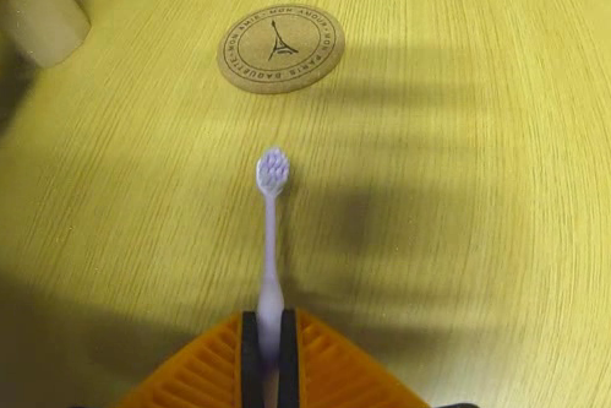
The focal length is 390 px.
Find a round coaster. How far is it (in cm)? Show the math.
Location: (281, 49)
Opposite edges: (218, 55), (343, 42)
Size in the image = √((343 − 218)² + (55 − 42)²) = 126 px
True size ≈ 9.1 cm
Distance from the camera = focal length × true size / size in the image = 390 × 9.1 / 126 = 28.2 cm
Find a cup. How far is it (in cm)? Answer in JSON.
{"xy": [25, 4], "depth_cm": 27.7}
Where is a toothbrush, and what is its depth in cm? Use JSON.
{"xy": [276, 163], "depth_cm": 20.6}
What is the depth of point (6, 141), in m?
0.308
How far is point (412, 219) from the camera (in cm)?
19.0
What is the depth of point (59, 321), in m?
0.209
